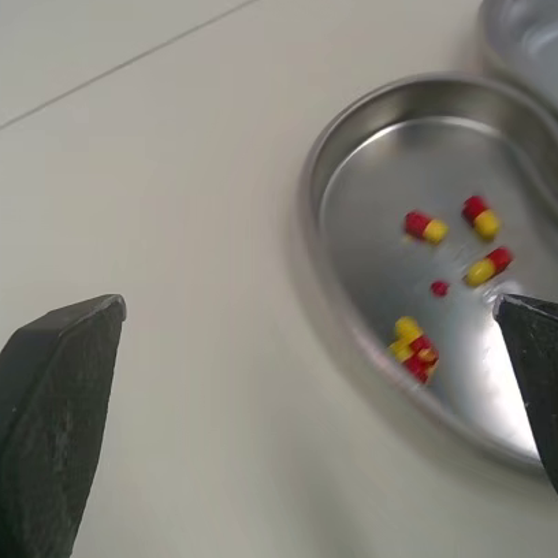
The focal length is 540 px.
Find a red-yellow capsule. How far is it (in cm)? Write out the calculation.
Position in the image: (493, 264)
Edge pixels: (466, 282), (509, 253)
Size in the image = √((509 − 466)² + (282 − 253)²) = 52 px
Actual size ≈ 2.0 cm
Distance from the camera = focal length × actual size / size in the image = 540 × 2.0 / 52 = 20.8 cm
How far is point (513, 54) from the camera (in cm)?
23.0
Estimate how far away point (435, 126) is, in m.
0.243
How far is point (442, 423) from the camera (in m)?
0.164
